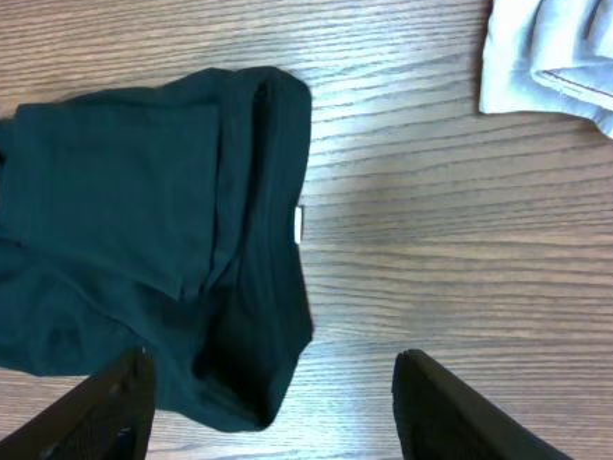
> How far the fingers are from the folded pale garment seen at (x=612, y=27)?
roughly 20.9 cm
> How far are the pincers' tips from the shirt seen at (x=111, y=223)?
roughly 24.3 cm
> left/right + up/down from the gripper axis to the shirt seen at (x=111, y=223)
11.2 cm to the left and 6.8 cm down
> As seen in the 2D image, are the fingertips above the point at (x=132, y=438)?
yes
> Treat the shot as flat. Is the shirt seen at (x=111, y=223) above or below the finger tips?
above
